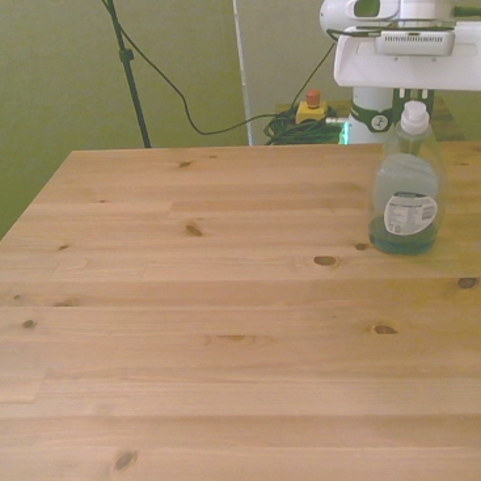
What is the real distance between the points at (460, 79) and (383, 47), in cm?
9.9
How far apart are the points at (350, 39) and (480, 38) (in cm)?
15.0
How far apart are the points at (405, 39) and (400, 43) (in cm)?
0.8
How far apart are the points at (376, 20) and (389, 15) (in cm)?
1.7
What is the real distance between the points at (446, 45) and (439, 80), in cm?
4.1
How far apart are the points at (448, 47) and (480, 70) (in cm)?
4.5
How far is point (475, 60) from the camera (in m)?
0.60
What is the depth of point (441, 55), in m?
0.61
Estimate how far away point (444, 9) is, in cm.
58.1
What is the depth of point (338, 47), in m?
0.63
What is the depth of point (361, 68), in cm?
63.7
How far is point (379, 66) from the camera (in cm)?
63.0
